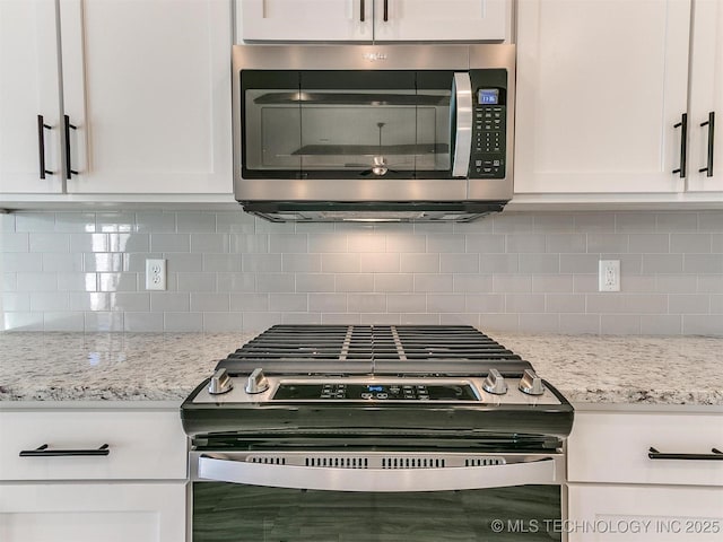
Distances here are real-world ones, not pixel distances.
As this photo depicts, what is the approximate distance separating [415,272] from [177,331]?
0.89m

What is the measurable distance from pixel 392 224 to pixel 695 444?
1.04m

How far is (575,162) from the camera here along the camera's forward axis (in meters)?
1.25

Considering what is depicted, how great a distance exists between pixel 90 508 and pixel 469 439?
0.84 meters

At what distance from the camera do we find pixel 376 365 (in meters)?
1.08

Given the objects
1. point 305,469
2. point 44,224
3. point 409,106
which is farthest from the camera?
point 44,224

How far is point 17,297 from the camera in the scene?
5.13 feet

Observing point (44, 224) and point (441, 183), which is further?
point (44, 224)

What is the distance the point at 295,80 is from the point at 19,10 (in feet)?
2.69

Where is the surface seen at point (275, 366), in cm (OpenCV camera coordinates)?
(-21, 24, 107)

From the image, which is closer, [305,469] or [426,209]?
[305,469]

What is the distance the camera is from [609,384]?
958mm

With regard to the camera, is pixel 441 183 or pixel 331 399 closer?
pixel 331 399

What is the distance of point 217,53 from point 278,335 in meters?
0.85

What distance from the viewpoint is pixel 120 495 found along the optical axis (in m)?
0.94

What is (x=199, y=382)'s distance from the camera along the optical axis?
3.26 ft

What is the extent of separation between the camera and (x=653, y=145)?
1.24m

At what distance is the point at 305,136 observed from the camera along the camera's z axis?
1184 millimetres

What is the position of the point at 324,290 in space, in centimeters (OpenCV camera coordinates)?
(-14, 7, 159)

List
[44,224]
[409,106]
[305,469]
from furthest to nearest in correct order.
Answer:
[44,224] > [409,106] > [305,469]

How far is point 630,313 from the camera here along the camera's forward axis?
5.14ft

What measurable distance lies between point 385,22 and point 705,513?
141cm

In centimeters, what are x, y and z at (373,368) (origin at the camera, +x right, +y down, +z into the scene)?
(3, 24, 106)
